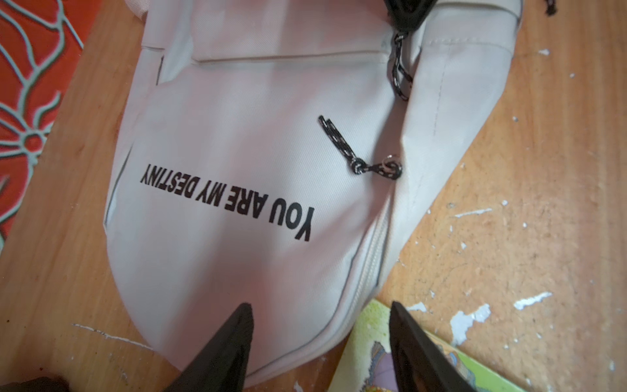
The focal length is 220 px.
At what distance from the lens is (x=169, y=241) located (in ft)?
0.555

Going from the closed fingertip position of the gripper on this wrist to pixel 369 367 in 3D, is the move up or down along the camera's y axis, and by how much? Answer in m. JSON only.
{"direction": "down", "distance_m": 0.050}

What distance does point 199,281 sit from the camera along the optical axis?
154mm

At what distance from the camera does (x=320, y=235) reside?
144mm

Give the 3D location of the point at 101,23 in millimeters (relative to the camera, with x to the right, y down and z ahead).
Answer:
(-335, -236, 338)

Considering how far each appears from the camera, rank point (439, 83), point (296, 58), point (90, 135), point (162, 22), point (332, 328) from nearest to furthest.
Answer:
point (332, 328) < point (439, 83) < point (296, 58) < point (162, 22) < point (90, 135)

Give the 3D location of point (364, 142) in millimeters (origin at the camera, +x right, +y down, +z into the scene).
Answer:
(32, -30, 155)

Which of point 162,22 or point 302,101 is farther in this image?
point 162,22

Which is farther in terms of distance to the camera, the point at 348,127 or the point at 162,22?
the point at 162,22

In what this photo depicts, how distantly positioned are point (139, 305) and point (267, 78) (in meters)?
0.194

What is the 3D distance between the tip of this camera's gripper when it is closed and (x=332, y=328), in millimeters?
23

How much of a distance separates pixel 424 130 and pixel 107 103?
1.253 ft

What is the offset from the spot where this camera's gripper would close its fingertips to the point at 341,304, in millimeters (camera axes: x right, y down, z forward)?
(12, 4, 17)

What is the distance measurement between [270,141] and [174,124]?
10.6 cm

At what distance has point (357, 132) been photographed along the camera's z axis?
0.514 feet

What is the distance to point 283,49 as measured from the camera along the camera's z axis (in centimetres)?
18.4

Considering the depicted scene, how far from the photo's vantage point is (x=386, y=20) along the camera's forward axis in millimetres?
157

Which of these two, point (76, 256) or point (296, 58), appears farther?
point (76, 256)

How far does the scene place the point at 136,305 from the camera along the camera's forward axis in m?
0.163

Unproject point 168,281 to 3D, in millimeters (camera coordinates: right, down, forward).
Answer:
(-109, 63, 160)

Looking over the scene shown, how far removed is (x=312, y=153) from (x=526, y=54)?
15.8cm

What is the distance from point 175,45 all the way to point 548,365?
370 mm

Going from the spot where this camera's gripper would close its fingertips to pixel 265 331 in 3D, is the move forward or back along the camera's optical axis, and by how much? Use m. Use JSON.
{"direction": "forward", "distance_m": 0.031}

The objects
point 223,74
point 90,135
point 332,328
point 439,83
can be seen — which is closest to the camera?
point 332,328

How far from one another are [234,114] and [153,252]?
0.398 ft

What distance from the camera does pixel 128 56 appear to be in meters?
0.297

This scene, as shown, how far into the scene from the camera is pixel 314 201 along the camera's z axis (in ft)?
0.506
